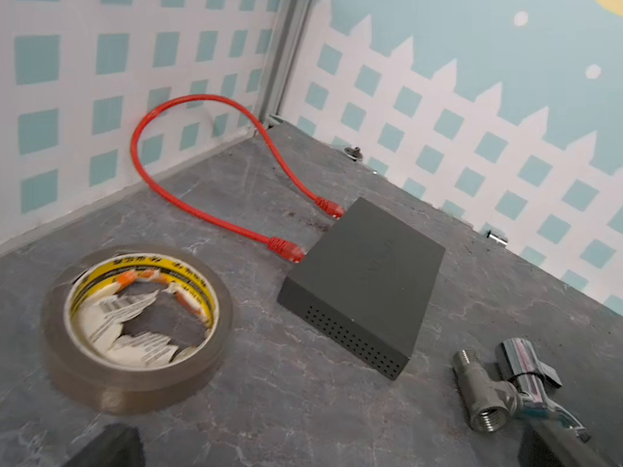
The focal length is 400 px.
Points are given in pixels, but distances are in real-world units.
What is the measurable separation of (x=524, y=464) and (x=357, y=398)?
0.174m

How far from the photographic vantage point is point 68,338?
20.2 cm

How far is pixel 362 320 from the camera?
0.912ft

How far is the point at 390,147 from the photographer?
0.547 m

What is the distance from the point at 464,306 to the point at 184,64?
1.160 feet

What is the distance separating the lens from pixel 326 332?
285 millimetres

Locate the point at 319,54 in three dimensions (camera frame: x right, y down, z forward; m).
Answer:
(0.013, -0.227, 0.535)

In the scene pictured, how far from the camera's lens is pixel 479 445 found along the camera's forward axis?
265mm

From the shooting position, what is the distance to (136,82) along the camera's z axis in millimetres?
352

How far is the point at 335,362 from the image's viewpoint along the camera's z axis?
27.4 cm

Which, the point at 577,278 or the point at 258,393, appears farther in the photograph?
the point at 577,278

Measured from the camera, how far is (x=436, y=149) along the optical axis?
0.524 m

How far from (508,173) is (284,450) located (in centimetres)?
43.0

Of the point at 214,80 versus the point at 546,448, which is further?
the point at 214,80

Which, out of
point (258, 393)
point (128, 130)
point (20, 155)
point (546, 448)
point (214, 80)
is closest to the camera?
point (546, 448)

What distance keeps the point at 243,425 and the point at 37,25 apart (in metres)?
0.261

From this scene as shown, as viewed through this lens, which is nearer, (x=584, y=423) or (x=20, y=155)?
(x=20, y=155)

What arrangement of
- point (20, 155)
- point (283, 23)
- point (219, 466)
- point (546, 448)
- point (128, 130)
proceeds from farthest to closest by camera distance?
point (283, 23) > point (128, 130) > point (20, 155) > point (219, 466) > point (546, 448)

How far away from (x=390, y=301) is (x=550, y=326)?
21.9 cm

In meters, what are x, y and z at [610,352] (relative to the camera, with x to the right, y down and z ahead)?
(0.314, 0.117, 0.409)

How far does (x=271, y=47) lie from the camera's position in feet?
1.725

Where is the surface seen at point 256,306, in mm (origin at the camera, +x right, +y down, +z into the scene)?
(-39, 49, 287)

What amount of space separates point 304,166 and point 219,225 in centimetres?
17.0
